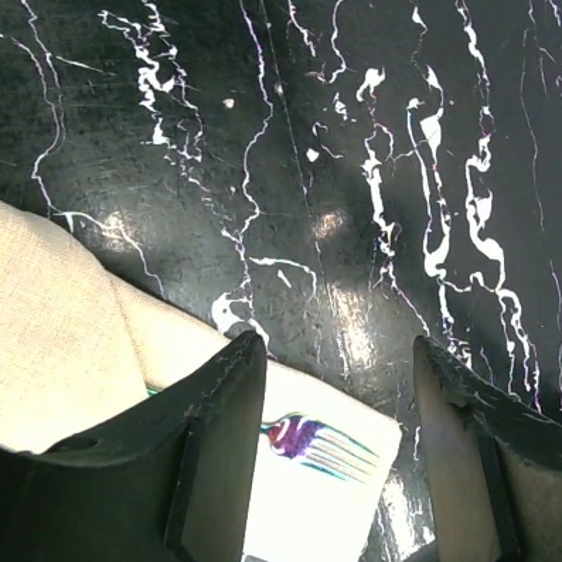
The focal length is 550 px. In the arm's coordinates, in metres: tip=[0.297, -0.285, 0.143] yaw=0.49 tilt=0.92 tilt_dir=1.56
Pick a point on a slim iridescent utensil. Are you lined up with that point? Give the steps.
Slim iridescent utensil: pixel (299, 438)
Spot straight below the gripper: (196, 294)
Gap right in the image ≈ 0.046 m
Gap up in the image ≈ -0.073 m
Image right, in the arm's axes = (cos(yaw), sin(yaw)) = (cos(0.49), sin(0.49)) = (0.882, 0.471)
Image up, in the arm's axes = (-sin(yaw), cos(yaw)) = (-0.471, 0.882)
Move = gap right · image right + gap up · image up = 0.046 · (0.882, 0.471) + (-0.073) · (-0.471, 0.882) = (0.075, -0.043) m
Goal = tip + move = (0.297, -0.285) + (0.075, -0.043) = (0.372, -0.328) m
Distance to move = √(0.075² + (-0.043)²) = 0.086 m
Lined up (within 0.02 m)? 0.086 ≥ 0.02, so no
